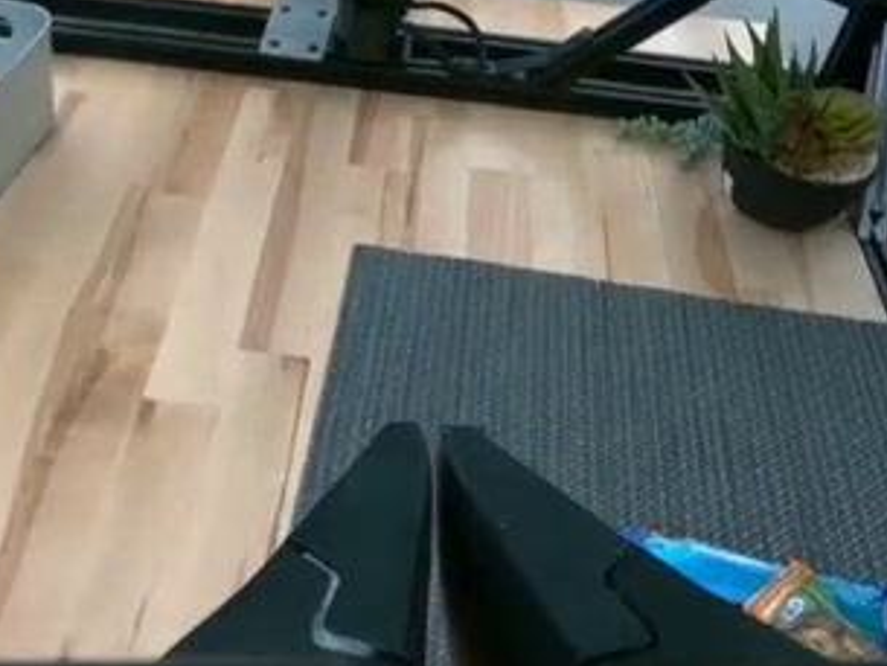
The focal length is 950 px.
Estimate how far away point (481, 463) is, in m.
0.094
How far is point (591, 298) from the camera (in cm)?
59.5
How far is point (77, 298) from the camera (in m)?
0.568
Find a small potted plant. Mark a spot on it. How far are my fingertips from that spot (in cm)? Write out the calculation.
Where the fingertips would meet: pixel (432, 464), depth ≈ 11.0 cm
Small potted plant: pixel (798, 129), depth ≈ 61.4 cm
Ahead = object depth - fingertip depth = 61.4 - 11.0 = 50.4 cm
Right of the fingertips ≈ 28.7 cm
Down from the fingertips ≈ -13.1 cm
Total distance = sqrt(ahead^2 + right^2 + down^2) = sqrt(50.4^2 + 28.7^2 + (-13.1)^2) = 59.5 cm
